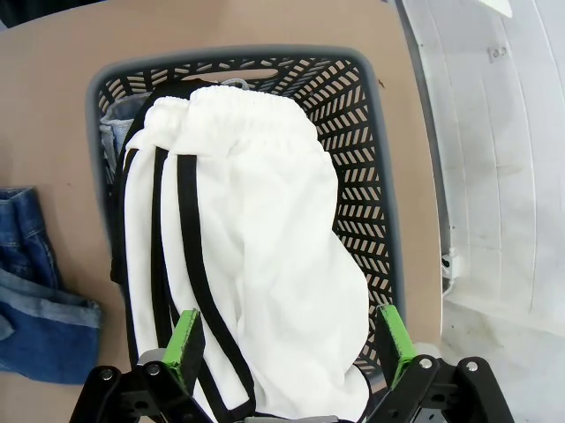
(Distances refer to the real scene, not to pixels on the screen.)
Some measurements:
measured distance the spot at pixel 276,109 to the spot at pixel 389,81 - 29.1 centimeters
camera range to the spot at pixel 282,359 - 18.6 centimeters
larger camera distance the spot at pixel 132,250 or the spot at pixel 276,109 - the spot at pixel 276,109
the spot at pixel 269,262/the spot at pixel 389,81 closer to camera - the spot at pixel 269,262
the spot at pixel 132,250 / the spot at pixel 360,104 distance - 21.4 centimeters
which nearer the spot at pixel 92,141 or the spot at pixel 360,104 - the spot at pixel 92,141
estimated 3D distance, the spot at pixel 269,262 to the spot at pixel 92,141 - 13.6 centimeters
